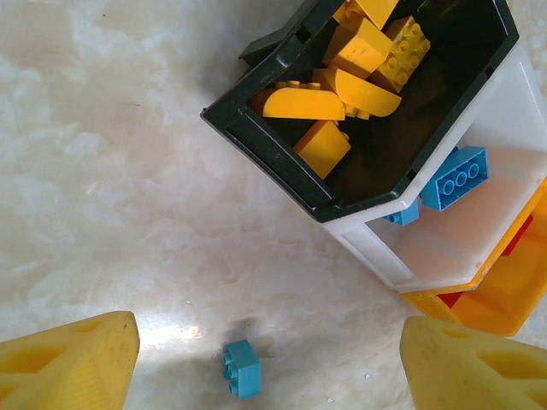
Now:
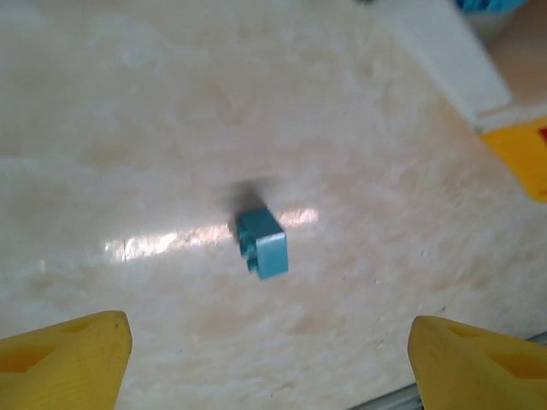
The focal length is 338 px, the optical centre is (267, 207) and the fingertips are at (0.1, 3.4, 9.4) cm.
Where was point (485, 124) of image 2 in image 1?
[399, 288]
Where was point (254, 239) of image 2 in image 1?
[237, 367]
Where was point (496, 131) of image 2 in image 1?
[407, 292]
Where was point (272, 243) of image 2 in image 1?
[250, 371]
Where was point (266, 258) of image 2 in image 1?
[245, 382]
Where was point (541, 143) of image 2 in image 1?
[442, 302]
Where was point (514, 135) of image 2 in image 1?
[420, 296]
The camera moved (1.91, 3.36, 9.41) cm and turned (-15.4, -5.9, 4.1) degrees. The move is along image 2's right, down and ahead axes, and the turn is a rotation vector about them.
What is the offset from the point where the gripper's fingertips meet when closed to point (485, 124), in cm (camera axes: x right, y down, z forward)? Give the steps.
Same point in image 1: (399, 288)
Lens distortion: small
With the camera's turn undone = (399, 288) rotated by (15.4, 5.9, -4.1) degrees = (440, 186)
Parallax in y = 186 - 124 = 62 px
Pixels from centre = 186 - 207 = -21 px
Depth = (focal length × move down - pixels from centre × move ahead) / parallax = (338 × 3.36 - (-21) × 9.41) / 62 = (1135.68 - (-197.61)) / 62 = 1333.29 / 62 = 21.5 cm
Right of the camera ≈ 14.0 cm
Down from the camera ≈ -5.4 cm
From the fingertips = (right, down, depth) - fingertips = (14.0, -5.4, 21.5) - (0.1, 3.4, 9.4) = (13.9, -8.8, 12.1) cm
Between the fingers? no
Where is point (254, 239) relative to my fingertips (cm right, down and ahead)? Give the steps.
Same point in image 1: (237, 367)
Lens distortion: small
With the camera's turn undone = (237, 367) rotated by (15.4, 5.9, -4.1) degrees = (281, 266)
Parallax in x = 281 - 254 = 27 px
Pixels from centre = 281 - 267 = 14 px
Depth = (focal length × move right - pixels from centre × move ahead) / parallax = (338 × 1.91 - 14 × 9.41) / 27 = (645.58 - 131.74) / 27 = 513.84 / 27 = 19.0 cm
Right of the camera = (x - centre x) × depth / focal length = (254 - 267) × 19.0 / 338 = -0.7 cm
Down from the camera = (y - centre y) × depth / focal length = (239 - 207) × 19.0 / 338 = 1.8 cm
From the fingertips = (right, down, depth) - fingertips = (-0.7, 1.8, 19.0) - (0.1, 3.4, 9.4) = (-0.8, -1.6, 9.6) cm
Between the fingers? no
